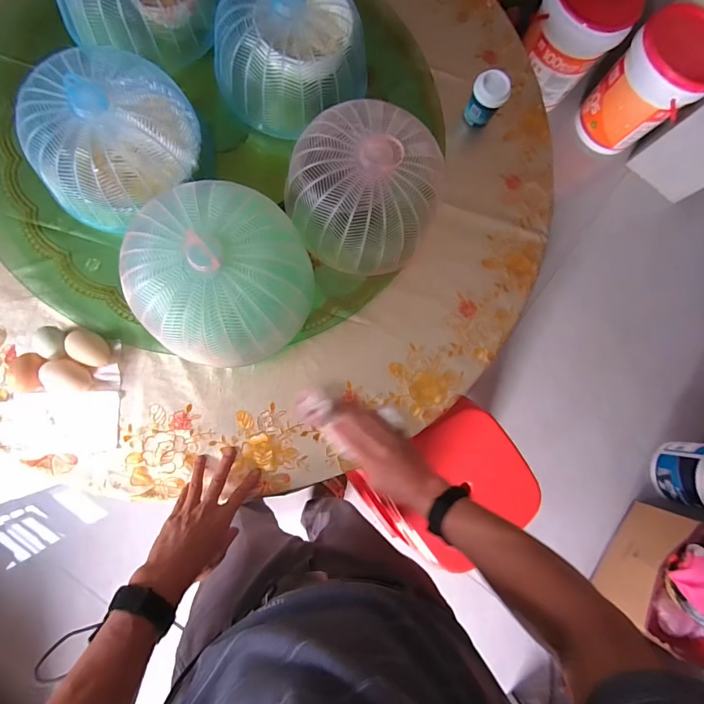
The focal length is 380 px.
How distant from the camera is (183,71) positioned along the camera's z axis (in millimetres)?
610

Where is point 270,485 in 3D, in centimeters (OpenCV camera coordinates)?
(-12.3, 20.1, 57.6)

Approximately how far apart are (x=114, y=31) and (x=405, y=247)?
1.722ft

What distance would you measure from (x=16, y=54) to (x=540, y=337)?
1680 millimetres

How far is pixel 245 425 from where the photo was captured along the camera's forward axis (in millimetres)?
585

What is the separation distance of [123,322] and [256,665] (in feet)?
1.602

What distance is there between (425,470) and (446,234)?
37.7cm

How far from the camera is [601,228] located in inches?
61.58

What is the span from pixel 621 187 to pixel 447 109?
121.5 centimetres

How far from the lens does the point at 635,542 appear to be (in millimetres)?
1270

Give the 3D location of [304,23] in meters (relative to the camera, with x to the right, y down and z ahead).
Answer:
(-0.067, -0.457, 0.533)

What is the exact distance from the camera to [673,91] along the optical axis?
1.220 m

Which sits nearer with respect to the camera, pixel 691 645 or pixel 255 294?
pixel 255 294

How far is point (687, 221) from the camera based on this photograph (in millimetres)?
1444

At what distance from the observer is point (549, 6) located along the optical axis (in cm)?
120.7

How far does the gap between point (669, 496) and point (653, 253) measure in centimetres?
93.7

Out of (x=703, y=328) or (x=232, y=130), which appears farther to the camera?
(x=703, y=328)

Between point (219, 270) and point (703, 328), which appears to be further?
point (703, 328)

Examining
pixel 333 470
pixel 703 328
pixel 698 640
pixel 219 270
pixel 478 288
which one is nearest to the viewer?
pixel 219 270

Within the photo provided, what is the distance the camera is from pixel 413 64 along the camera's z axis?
659mm

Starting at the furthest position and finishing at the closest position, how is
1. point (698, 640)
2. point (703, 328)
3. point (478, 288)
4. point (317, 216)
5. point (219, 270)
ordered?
1. point (703, 328)
2. point (698, 640)
3. point (478, 288)
4. point (317, 216)
5. point (219, 270)

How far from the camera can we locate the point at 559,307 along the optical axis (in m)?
1.542

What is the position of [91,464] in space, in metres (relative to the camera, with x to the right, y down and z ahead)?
(-0.379, 0.163, 0.558)
